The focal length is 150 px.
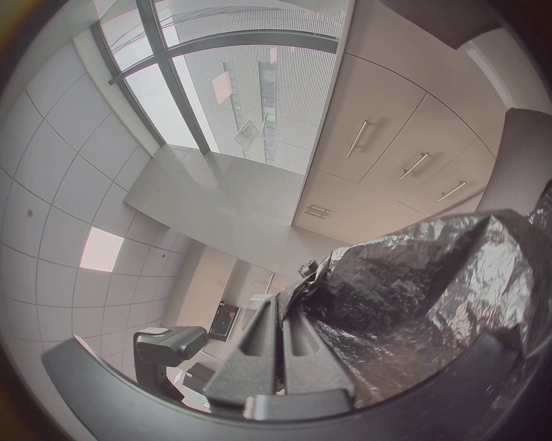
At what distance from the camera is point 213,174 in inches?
56.26

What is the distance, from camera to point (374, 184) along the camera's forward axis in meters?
0.552

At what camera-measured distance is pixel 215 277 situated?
2.280 m

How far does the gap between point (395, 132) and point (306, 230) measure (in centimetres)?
107.0

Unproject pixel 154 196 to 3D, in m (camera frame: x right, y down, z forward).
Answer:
(-1.290, -0.256, 1.314)

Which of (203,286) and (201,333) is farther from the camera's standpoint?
(203,286)

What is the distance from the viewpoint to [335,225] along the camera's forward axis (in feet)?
3.490

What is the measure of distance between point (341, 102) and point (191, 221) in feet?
4.535

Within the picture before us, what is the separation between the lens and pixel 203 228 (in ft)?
4.119

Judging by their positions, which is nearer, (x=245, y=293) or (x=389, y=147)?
(x=389, y=147)

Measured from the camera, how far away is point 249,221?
132.1 centimetres

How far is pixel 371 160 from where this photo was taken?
458mm

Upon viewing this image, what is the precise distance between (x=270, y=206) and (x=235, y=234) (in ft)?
1.353

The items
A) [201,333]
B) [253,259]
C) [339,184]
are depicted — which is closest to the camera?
[201,333]

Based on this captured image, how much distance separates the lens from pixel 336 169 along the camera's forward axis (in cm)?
57.4

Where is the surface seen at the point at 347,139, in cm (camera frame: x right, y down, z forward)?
(23.8, -26.6, 42.5)

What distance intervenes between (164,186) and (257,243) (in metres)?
1.186

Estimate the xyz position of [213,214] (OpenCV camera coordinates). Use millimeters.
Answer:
(-570, -54, 1305)

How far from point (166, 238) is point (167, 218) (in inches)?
39.39

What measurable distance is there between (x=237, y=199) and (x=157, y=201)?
0.874 meters

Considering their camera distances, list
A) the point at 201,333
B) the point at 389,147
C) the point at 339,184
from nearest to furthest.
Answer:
1. the point at 201,333
2. the point at 389,147
3. the point at 339,184

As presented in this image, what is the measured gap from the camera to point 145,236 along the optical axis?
5.150 ft
